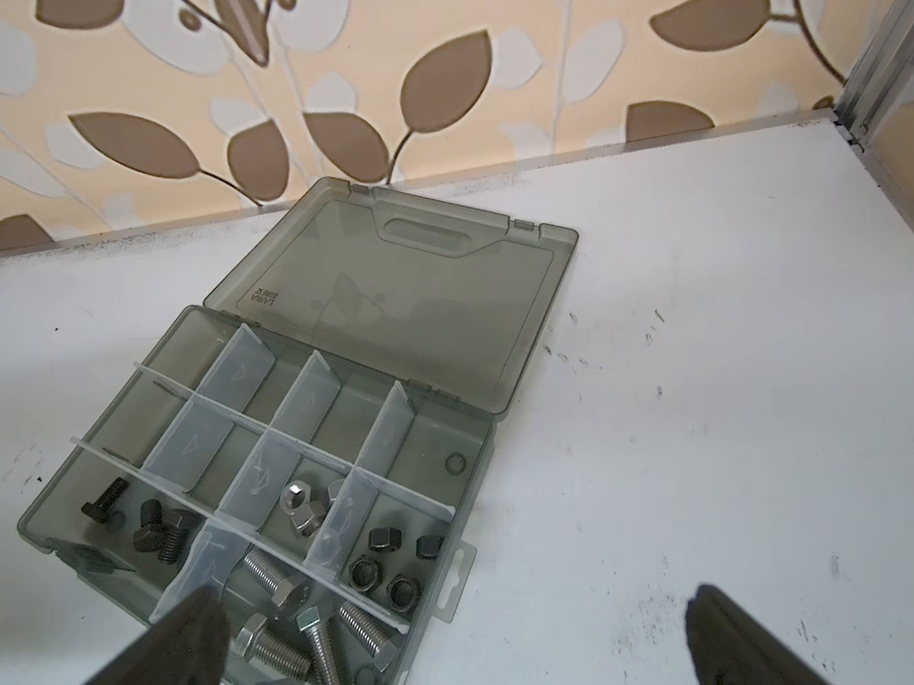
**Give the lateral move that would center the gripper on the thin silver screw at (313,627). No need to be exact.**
4 inches left

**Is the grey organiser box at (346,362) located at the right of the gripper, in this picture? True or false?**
false

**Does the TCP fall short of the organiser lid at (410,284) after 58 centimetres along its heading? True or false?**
false

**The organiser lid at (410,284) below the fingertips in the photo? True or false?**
false

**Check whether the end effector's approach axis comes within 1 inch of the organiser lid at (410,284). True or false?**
false

